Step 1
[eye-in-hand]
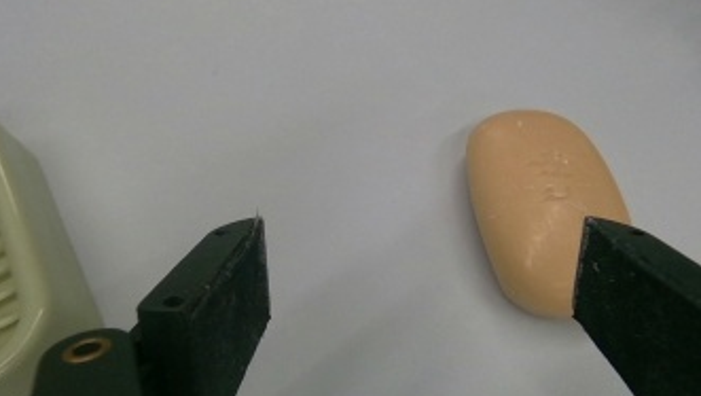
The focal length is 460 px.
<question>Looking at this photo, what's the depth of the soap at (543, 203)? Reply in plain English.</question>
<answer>Roughly 16.0 cm.</answer>
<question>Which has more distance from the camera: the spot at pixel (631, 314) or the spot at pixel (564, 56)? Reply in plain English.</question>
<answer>The farther one is the spot at pixel (564, 56).</answer>
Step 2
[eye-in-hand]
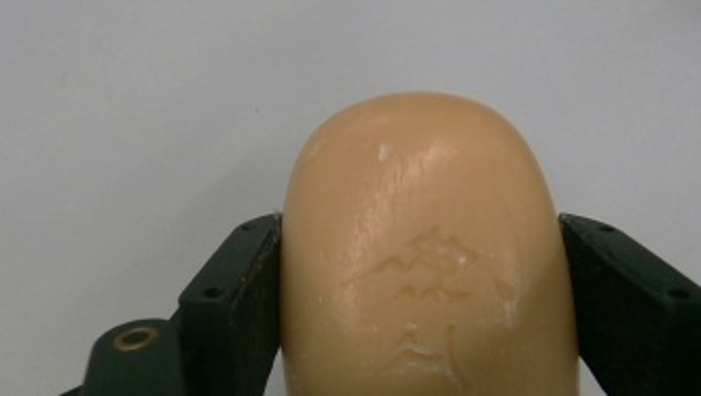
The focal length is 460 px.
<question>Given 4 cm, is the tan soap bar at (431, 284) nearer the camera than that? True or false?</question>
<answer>False.</answer>
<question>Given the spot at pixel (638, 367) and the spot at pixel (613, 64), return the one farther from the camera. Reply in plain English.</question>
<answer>The spot at pixel (613, 64) is further away.</answer>
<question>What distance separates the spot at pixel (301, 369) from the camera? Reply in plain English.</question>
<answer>Maybe 7.9 cm.</answer>
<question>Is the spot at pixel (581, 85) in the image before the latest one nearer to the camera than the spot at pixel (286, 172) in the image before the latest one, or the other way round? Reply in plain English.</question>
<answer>The spot at pixel (286, 172) in the image before the latest one is closest.</answer>
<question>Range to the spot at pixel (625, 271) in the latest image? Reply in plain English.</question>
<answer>About 7.2 cm.</answer>
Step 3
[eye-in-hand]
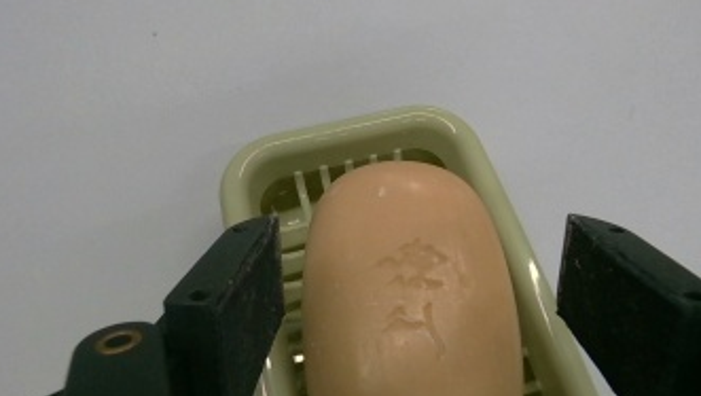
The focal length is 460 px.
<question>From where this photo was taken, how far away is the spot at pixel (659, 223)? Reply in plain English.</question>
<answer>Roughly 17.0 cm from the viewpoint.</answer>
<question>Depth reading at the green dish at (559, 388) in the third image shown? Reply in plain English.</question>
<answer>Its depth is about 11.7 cm.</answer>
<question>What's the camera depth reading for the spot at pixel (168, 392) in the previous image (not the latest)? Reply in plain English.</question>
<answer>Close to 5.6 cm.</answer>
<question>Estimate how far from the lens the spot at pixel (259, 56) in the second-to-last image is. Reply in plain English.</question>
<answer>The depth is 19.1 cm.</answer>
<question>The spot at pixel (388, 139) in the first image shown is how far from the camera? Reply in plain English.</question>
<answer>Close to 20.8 cm.</answer>
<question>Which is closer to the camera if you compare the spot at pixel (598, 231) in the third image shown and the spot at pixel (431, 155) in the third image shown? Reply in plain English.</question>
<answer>That's the spot at pixel (598, 231) in the third image shown.</answer>
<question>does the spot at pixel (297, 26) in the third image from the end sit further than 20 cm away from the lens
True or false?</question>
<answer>True.</answer>
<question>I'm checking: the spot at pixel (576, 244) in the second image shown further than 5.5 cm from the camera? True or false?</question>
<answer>True.</answer>
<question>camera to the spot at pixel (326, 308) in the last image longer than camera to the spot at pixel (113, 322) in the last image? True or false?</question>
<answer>False.</answer>
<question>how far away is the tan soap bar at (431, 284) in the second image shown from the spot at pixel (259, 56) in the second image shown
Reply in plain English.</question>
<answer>About 14.6 cm.</answer>
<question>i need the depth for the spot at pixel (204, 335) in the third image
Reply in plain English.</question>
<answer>6.5 cm, roughly.</answer>
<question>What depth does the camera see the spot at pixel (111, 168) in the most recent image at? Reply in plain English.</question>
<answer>Approximately 17.9 cm.</answer>
